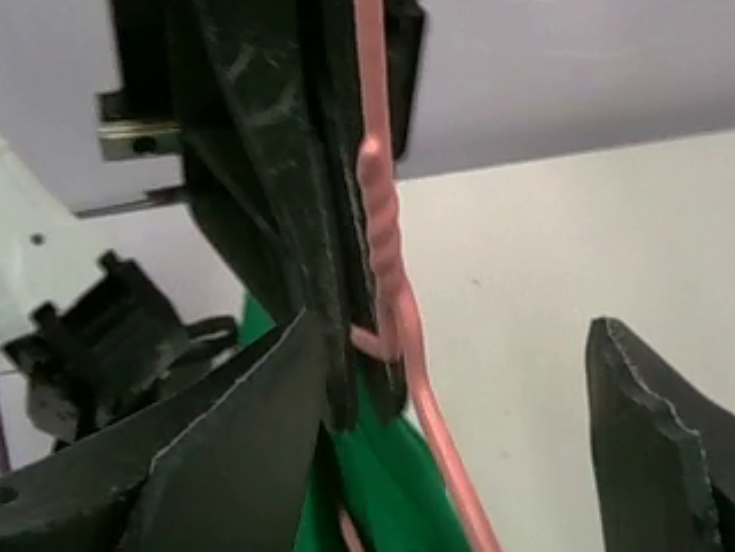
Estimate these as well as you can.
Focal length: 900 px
Operator: From where this photo was taken, how far away is the point at [382, 311]? No need to be exact.
Robot: 184 mm.
Operator: From where this photo was taken, how far away is the point at [272, 102]? No need to be exact.
Robot: 181 mm.
Operator: From where this photo was taken, how far away is the point at [573, 49]? No need to be exact.
Robot: 777 mm.
Operator: From where this photo was taken, how far away is the point at [223, 254]? No need to be exact.
Robot: 227 mm.
Operator: From where this photo was taken, how far away is the point at [292, 58]? No need to be exact.
Robot: 180 mm.
